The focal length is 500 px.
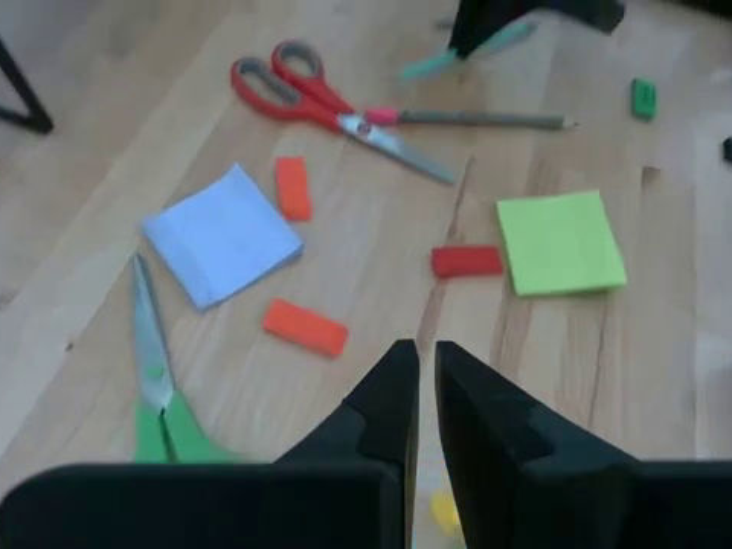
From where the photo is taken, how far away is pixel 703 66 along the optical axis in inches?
18.65

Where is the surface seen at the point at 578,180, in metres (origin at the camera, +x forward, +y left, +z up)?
(0.386, -0.169, 0.074)

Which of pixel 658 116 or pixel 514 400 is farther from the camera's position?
pixel 658 116

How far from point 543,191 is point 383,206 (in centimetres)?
12.8

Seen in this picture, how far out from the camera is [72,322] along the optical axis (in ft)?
0.96

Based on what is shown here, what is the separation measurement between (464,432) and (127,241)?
11.61 inches

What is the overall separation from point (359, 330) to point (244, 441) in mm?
92

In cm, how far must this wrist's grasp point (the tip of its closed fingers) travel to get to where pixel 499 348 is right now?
21.9

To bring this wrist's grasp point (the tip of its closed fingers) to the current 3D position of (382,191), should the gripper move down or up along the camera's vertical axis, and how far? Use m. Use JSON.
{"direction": "up", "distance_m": 0.080}

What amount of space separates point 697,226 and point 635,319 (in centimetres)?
11.2

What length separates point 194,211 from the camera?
1.081 feet

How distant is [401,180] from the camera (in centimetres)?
36.6

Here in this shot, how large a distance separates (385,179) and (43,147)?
237 millimetres

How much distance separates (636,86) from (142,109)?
41.8 cm

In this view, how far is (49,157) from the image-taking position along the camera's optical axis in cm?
34.1

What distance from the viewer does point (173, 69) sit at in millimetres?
390

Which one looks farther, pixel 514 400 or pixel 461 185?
pixel 461 185

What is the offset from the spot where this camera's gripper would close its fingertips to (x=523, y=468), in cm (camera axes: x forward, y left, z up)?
(-5.2, -0.5, -0.3)

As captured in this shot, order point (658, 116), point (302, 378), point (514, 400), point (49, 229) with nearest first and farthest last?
point (514, 400) → point (302, 378) → point (49, 229) → point (658, 116)

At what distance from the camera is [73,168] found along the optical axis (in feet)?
1.11

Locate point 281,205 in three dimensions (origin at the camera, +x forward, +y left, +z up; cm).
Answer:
(33.9, 5.7, 4.7)

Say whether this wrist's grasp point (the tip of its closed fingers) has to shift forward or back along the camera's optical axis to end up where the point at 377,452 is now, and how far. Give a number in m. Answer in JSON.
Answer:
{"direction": "back", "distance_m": 0.048}

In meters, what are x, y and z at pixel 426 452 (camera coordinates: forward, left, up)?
(0.280, -0.035, -0.102)

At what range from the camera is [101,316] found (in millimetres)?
295

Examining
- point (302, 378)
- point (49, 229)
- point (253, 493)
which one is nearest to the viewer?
point (253, 493)

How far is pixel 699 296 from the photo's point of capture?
349 mm

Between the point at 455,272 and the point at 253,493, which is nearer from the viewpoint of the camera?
the point at 253,493
